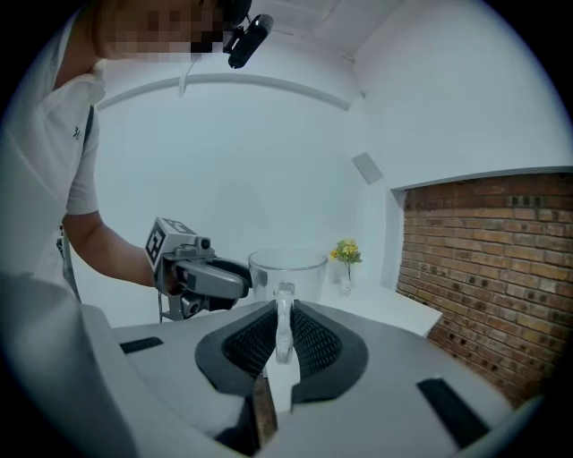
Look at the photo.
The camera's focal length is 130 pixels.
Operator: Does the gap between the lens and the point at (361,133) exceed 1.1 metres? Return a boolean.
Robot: False
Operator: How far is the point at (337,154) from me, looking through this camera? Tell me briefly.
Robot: Its depth is about 0.795 metres.
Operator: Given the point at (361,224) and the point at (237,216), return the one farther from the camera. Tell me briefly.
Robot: The point at (361,224), by depth.
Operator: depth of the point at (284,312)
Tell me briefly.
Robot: 0.101 metres, roughly.
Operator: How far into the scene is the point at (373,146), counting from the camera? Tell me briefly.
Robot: Roughly 0.698 metres.
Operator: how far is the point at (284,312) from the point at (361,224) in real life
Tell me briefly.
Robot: Around 0.924 metres.
